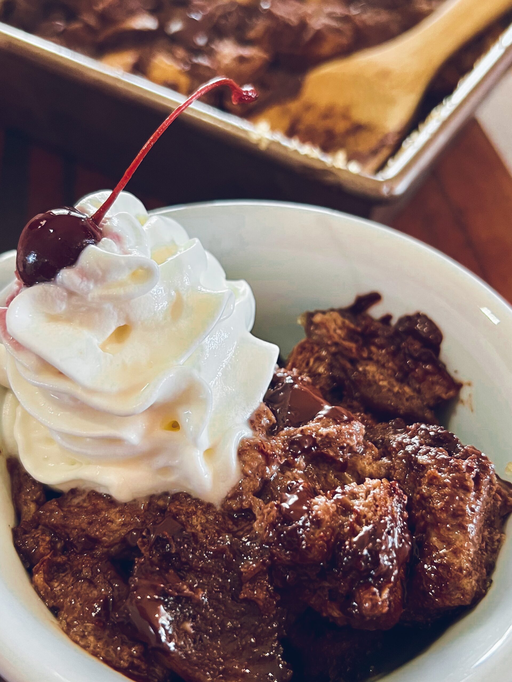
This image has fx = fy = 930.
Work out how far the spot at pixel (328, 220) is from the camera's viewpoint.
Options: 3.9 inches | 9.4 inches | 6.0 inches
9.4 inches
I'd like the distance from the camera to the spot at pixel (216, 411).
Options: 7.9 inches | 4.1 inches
7.9 inches
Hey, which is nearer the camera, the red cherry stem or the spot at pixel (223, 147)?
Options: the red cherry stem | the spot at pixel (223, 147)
the red cherry stem
